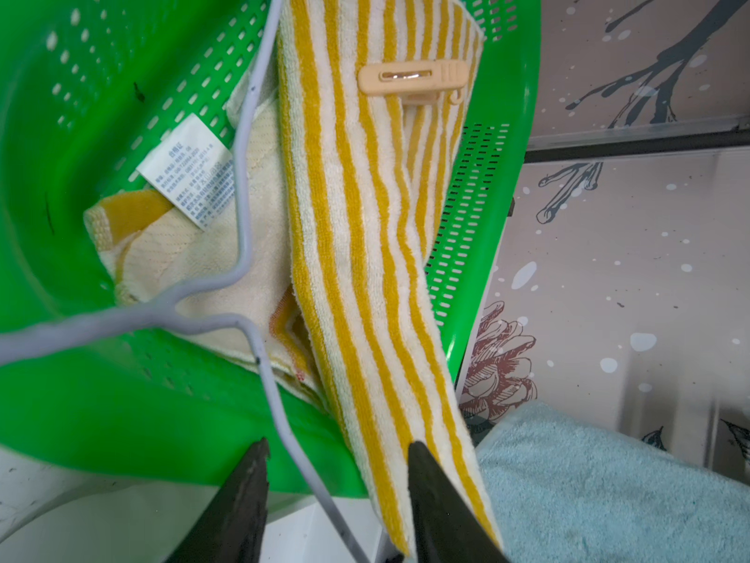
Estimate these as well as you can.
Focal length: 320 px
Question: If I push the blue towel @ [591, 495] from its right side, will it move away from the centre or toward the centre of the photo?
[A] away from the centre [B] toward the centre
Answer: B

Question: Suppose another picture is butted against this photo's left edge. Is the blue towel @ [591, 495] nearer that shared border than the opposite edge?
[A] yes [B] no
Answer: B

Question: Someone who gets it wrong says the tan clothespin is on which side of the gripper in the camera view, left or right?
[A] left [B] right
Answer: A

